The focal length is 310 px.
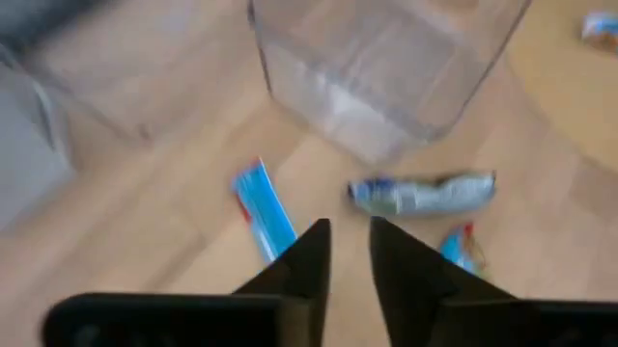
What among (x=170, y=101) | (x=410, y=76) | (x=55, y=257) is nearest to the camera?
(x=55, y=257)

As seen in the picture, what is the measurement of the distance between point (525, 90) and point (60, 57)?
426 millimetres

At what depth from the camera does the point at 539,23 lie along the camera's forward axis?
0.366 meters

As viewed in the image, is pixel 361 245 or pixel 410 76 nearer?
pixel 361 245

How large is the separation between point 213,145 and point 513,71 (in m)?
0.312

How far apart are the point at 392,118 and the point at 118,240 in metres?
0.235

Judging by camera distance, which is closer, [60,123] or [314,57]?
[60,123]

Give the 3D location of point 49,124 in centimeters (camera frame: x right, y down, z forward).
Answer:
(-19.0, -3.8, 22.4)

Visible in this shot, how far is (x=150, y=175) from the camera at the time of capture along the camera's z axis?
22.7 cm

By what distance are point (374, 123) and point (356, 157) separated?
0.122ft

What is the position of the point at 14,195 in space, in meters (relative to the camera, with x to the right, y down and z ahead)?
(-0.199, 0.012, 0.207)

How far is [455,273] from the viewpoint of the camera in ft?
0.213

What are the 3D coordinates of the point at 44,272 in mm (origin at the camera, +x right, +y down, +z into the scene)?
(-170, 61, 197)

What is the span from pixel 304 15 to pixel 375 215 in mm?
202

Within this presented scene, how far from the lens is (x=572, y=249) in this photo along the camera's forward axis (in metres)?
0.271

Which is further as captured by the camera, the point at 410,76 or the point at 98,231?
the point at 410,76

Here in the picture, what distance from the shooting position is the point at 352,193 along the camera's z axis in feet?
0.776

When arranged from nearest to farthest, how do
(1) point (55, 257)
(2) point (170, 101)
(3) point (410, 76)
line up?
(1) point (55, 257), (2) point (170, 101), (3) point (410, 76)

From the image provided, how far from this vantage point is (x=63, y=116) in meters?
0.228

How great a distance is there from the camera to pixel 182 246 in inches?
8.53

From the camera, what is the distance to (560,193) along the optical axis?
0.287 metres

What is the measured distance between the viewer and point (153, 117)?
241mm

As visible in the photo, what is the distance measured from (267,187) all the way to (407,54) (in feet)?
0.638
